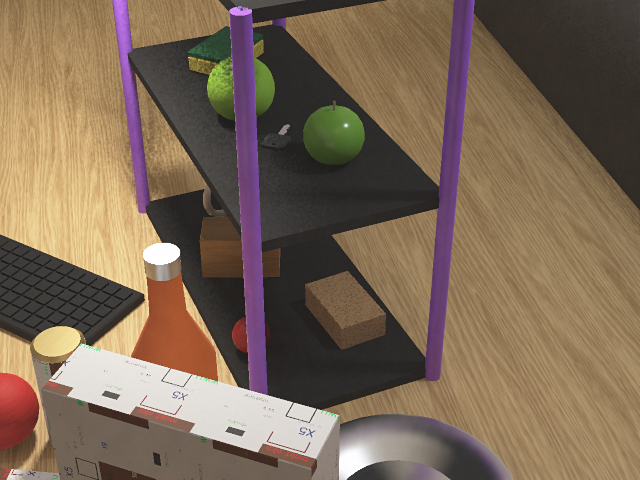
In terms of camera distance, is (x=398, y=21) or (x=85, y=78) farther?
(x=398, y=21)

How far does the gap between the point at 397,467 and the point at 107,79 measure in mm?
980

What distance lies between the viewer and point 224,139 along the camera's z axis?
1.119 meters

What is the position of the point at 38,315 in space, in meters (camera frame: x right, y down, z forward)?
(-0.334, 0.090, 1.229)

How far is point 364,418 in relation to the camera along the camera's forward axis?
1.084 metres

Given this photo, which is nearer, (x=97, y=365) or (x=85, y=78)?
(x=97, y=365)

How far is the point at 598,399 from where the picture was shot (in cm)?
113.7

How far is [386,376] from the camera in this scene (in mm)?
1149

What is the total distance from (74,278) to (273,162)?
354 mm

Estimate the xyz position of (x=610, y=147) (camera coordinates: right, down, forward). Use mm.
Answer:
(422, -134, 1503)

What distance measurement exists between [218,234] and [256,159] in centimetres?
38.1

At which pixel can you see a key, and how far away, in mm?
(277, 140), 1110 mm

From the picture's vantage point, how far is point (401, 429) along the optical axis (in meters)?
1.079

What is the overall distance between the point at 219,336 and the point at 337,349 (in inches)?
5.46

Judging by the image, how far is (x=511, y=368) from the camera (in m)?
1.178

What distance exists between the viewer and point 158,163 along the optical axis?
1543 millimetres

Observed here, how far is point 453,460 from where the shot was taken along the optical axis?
3.451 ft

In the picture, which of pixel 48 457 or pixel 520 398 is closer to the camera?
pixel 48 457
